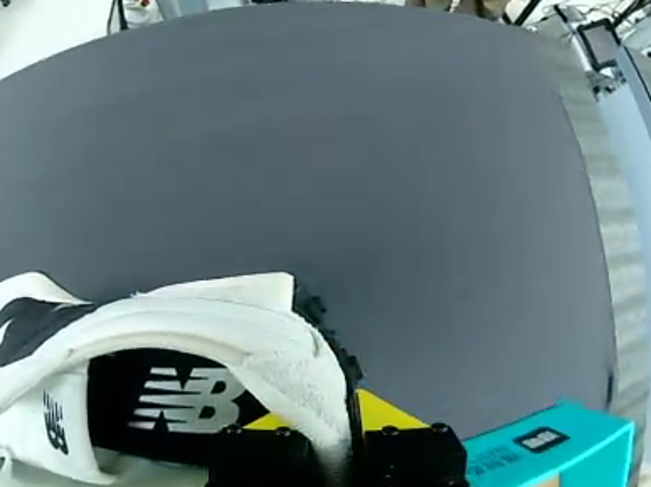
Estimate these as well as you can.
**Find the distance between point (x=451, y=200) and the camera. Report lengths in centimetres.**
42.7

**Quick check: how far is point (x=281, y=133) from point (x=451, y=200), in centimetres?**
22.8

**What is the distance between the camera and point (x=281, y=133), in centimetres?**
42.2

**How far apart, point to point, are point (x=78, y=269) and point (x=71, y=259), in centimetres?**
1.8

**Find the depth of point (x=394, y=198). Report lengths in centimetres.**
41.9

